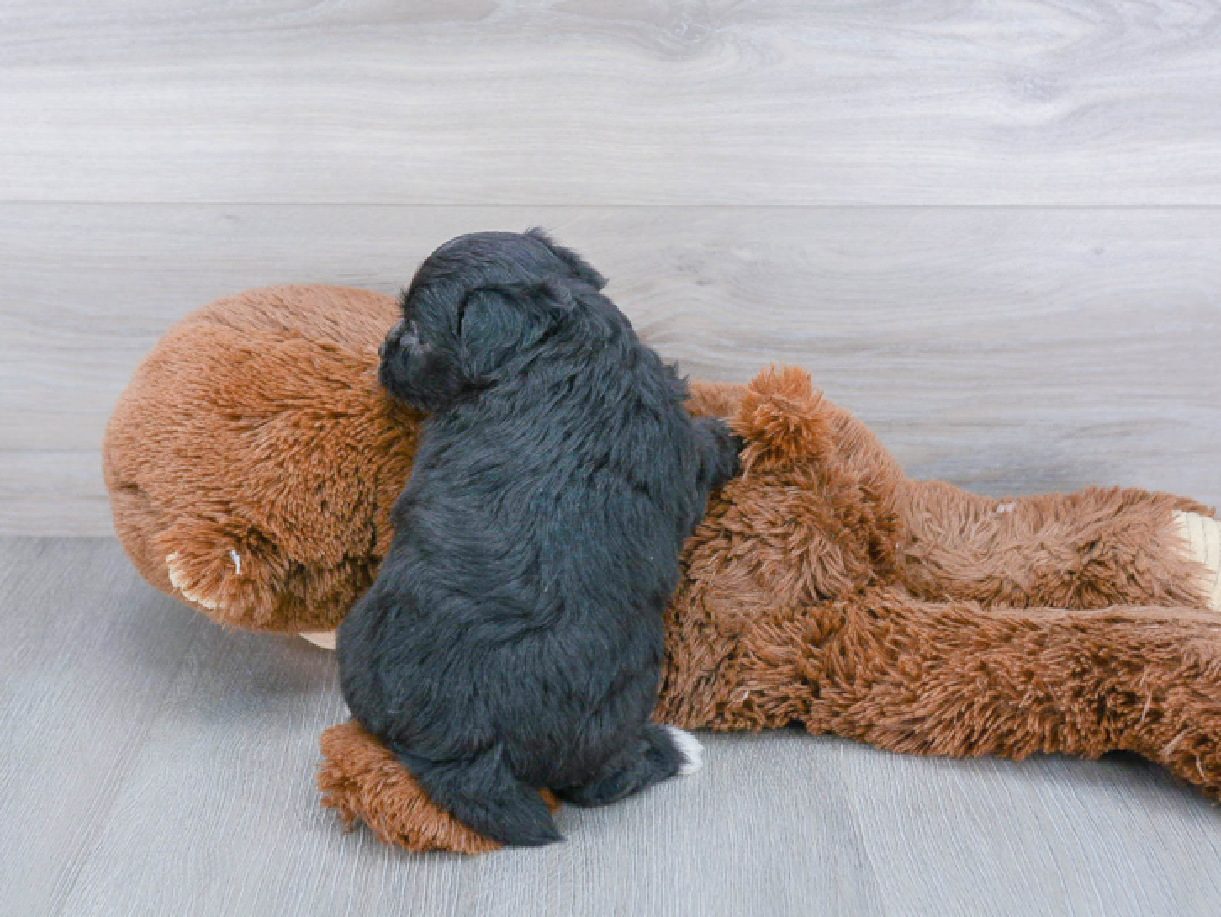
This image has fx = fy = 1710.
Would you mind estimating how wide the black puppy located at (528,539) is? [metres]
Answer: 0.106 metres
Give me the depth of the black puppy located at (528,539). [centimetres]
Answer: 61.8 centimetres
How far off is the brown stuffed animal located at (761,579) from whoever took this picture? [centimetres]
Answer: 69.8 centimetres
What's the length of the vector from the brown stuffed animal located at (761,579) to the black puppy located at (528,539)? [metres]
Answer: 0.124 metres
